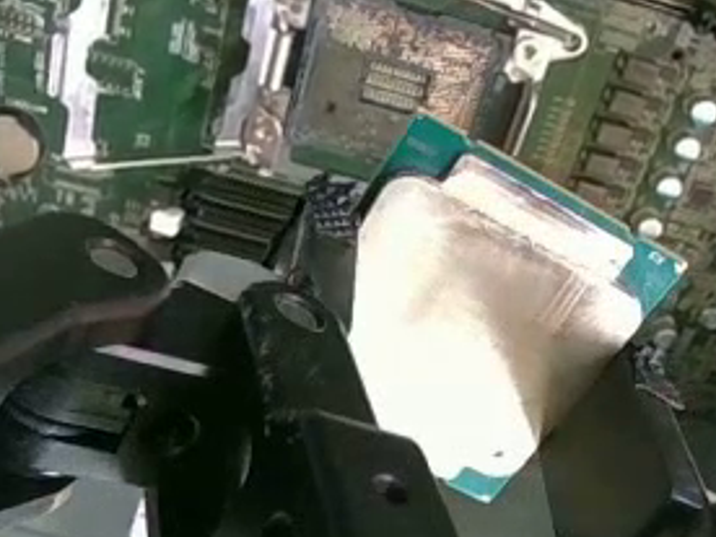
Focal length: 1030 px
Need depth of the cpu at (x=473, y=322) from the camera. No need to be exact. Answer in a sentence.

The cpu at (x=473, y=322) has a depth from the camera of 0.15 m.

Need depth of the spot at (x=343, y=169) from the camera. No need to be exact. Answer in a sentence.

The spot at (x=343, y=169) has a depth from the camera of 0.33 m.

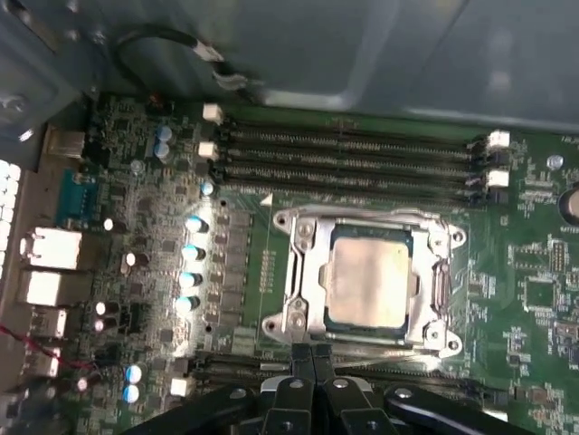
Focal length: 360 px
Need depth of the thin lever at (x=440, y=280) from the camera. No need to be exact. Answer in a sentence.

The thin lever at (x=440, y=280) has a depth from the camera of 0.18 m.

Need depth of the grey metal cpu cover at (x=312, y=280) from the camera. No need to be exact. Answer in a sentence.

The grey metal cpu cover at (x=312, y=280) has a depth from the camera of 0.18 m.

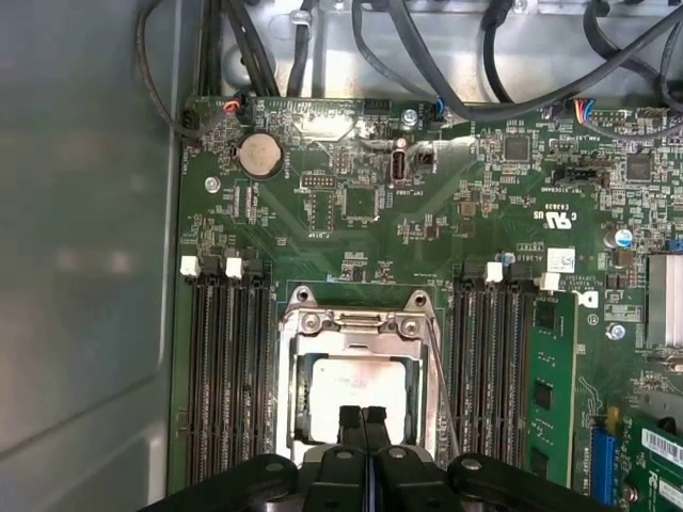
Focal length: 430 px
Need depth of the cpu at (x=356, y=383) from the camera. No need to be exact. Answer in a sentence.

The cpu at (x=356, y=383) has a depth from the camera of 0.19 m.

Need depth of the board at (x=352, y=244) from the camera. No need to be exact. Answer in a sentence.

The board at (x=352, y=244) has a depth from the camera of 0.20 m.

